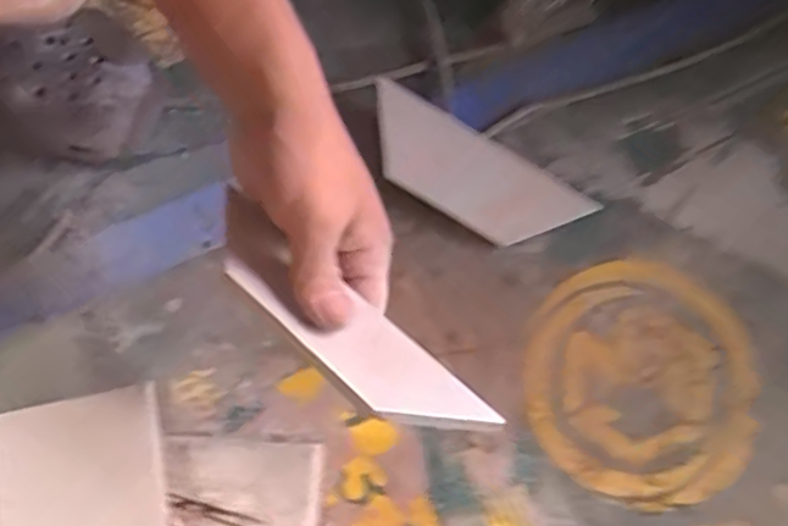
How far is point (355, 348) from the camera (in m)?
0.34
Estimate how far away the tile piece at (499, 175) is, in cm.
51.9
